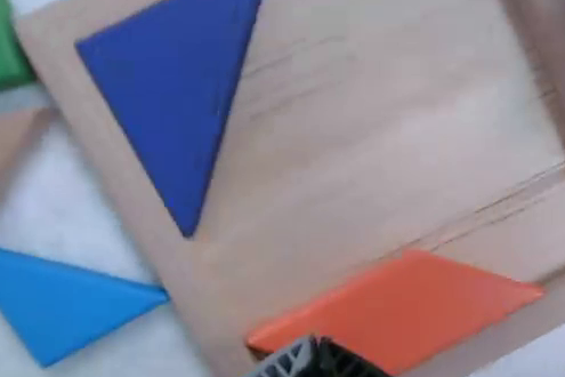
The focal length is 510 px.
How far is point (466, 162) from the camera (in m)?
0.129
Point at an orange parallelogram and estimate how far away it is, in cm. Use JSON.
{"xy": [398, 313], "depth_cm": 12.9}
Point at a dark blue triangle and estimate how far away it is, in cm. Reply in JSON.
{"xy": [177, 90], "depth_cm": 11.7}
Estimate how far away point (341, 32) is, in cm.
12.4
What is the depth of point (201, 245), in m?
0.127
